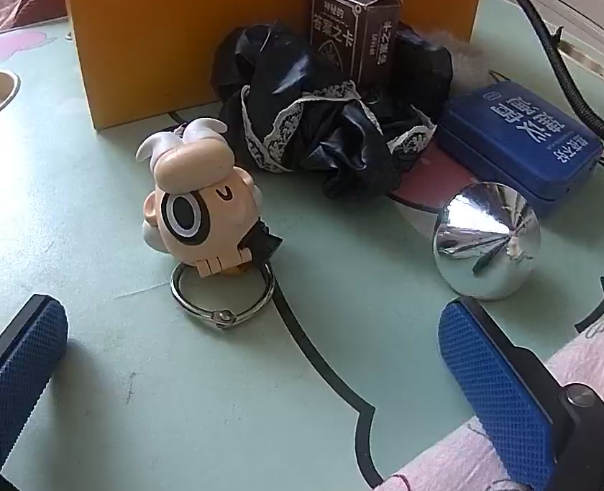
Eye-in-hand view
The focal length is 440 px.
Range to the pale green tabletop at pixel (38, 254)? Reply in plain English. -> Along the camera's viewing axis, the pale green tabletop at pixel (38, 254) is 125 mm out.
Range to the shiny silver cone at pixel (487, 240)? Reply in plain English. -> Along the camera's viewing axis, the shiny silver cone at pixel (487, 240) is 121 mm out.
Range to the orange box at pixel (139, 31)? Reply in plain English. -> Along the camera's viewing axis, the orange box at pixel (139, 31) is 149 mm out.
Range to the blue tin at pixel (516, 143)? Reply in plain English. -> Along the camera's viewing axis, the blue tin at pixel (516, 143) is 155 mm out.
Range to the spot at (401, 420)? Reply in plain English. -> Along the camera's viewing axis, the spot at (401, 420) is 104 mm out.
